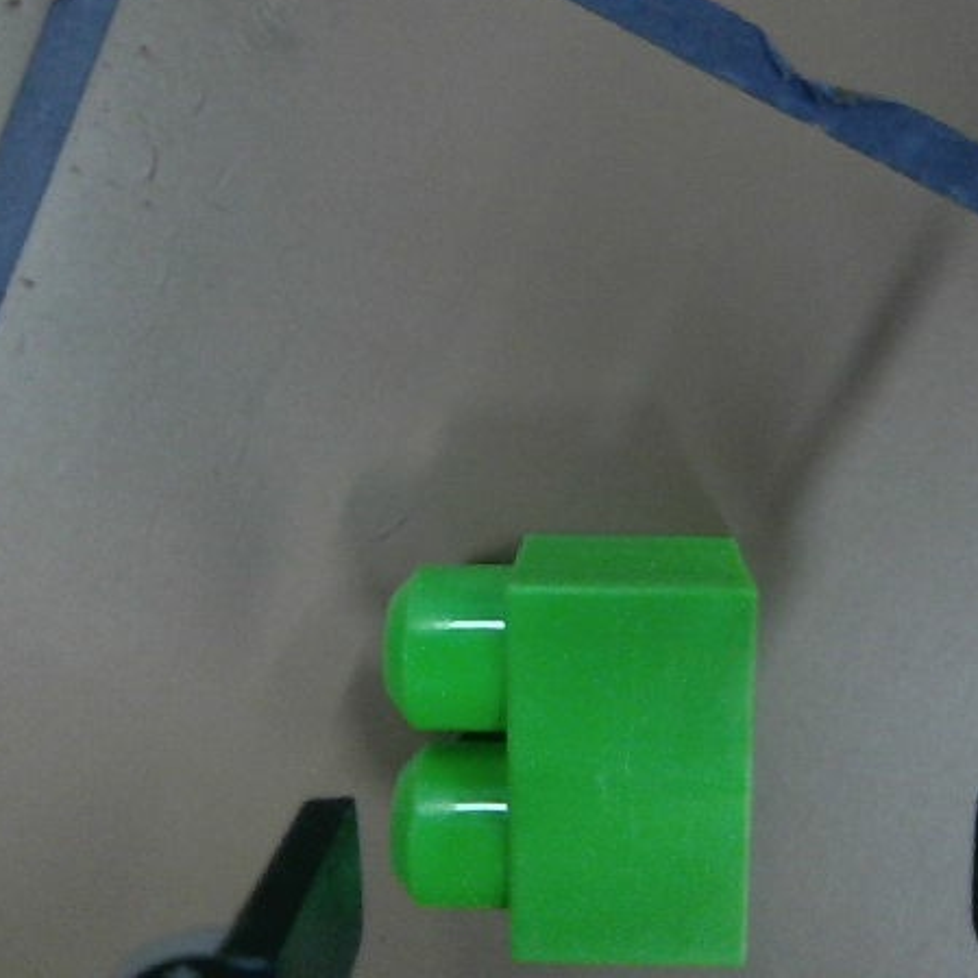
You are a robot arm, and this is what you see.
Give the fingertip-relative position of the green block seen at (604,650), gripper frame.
To get to the green block: 0.4 inches left, 1.2 inches up and 0.4 inches back.
